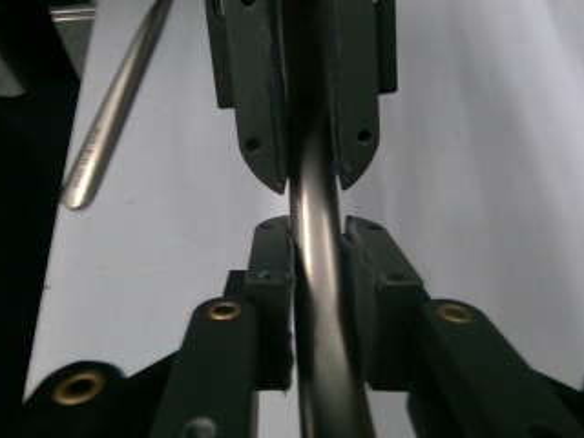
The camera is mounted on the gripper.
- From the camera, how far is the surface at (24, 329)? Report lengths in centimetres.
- 19.4 cm.
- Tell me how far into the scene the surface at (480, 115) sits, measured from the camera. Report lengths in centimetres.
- 17.6 cm.
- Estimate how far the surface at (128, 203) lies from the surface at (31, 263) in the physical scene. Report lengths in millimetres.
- 84 mm.
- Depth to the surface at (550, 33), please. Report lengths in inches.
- 7.6 in.
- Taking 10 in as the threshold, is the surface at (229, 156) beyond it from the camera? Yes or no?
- No.
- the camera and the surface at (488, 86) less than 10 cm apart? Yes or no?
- No.
